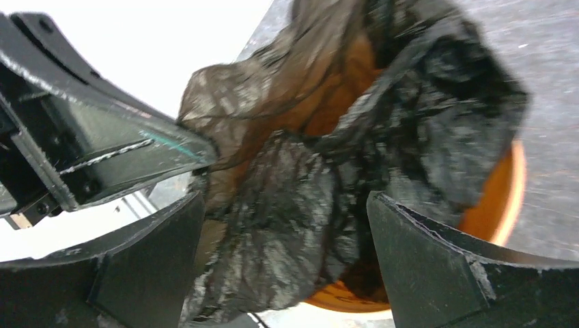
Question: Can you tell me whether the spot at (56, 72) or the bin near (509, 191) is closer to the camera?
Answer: The spot at (56, 72).

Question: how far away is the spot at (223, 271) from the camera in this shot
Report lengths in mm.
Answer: Around 182mm.

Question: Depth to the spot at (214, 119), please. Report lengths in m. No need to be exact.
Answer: Around 0.16m.

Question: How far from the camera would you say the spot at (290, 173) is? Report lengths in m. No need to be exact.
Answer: Around 0.20m.

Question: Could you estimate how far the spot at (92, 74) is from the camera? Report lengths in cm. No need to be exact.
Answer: Around 16cm.

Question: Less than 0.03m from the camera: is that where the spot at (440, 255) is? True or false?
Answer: False.

